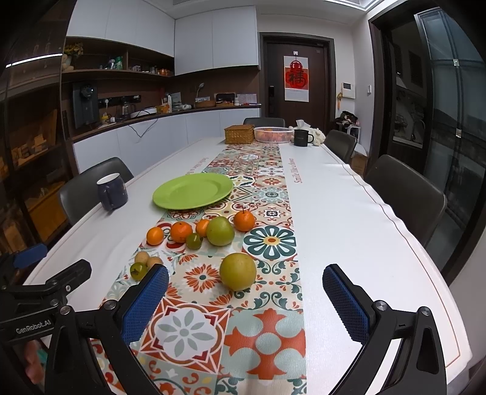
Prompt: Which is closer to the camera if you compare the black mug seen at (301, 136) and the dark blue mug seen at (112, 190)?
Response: dark blue mug

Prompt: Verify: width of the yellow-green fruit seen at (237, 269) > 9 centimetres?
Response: no

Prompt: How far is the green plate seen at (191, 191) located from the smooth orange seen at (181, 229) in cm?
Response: 21.3

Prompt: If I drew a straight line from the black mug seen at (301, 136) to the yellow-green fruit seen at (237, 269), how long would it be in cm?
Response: 95.4

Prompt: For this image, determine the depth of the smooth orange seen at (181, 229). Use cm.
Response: 31.0

